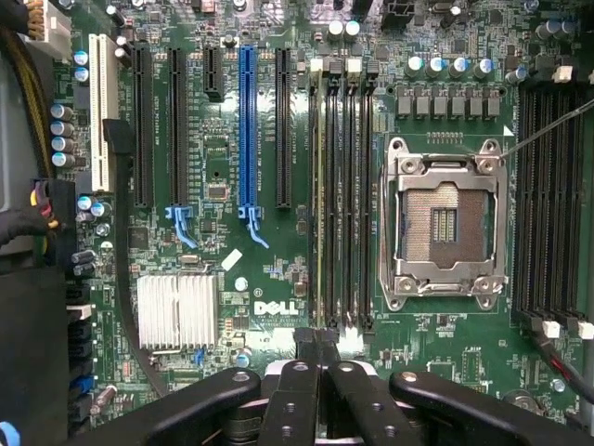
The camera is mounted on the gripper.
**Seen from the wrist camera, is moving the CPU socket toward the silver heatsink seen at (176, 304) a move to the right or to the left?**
left

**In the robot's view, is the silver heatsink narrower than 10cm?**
Yes

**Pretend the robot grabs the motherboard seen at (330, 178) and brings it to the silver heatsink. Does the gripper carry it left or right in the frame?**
left

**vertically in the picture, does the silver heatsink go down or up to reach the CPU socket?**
up

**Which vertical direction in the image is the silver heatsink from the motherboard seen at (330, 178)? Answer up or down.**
down

